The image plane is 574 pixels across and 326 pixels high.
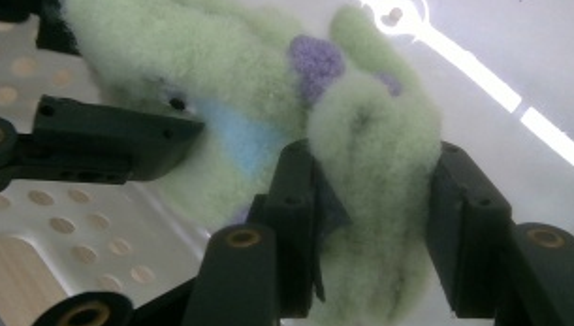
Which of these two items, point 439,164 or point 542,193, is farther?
point 542,193

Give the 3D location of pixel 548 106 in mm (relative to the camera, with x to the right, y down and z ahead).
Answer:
(88, -19, 128)

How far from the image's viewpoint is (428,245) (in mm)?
87

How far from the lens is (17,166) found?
0.274 feet

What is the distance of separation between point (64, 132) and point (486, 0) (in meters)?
0.136

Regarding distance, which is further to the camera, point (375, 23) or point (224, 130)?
point (375, 23)

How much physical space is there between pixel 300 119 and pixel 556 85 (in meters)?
0.095

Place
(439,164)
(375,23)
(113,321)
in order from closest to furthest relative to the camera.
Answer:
(113,321), (439,164), (375,23)

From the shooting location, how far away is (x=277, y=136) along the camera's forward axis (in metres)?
0.094

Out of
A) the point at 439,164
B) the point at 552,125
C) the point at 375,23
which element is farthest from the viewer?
the point at 375,23

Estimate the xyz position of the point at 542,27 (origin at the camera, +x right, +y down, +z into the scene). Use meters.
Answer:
(0.087, -0.046, 0.129)

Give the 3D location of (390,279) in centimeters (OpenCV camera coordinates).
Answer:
(2.3, 2.6, 8.9)

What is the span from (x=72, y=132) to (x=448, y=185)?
0.074 m

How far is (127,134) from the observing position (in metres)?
0.089

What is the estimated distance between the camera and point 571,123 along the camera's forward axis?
125mm

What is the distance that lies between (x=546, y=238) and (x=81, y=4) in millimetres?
103

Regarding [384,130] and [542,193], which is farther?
[542,193]

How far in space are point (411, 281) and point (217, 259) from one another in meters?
0.047

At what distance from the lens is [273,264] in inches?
2.47

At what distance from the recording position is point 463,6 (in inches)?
5.49

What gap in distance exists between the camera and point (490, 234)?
0.226ft

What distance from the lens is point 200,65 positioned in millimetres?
92

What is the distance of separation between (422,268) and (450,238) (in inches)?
0.69
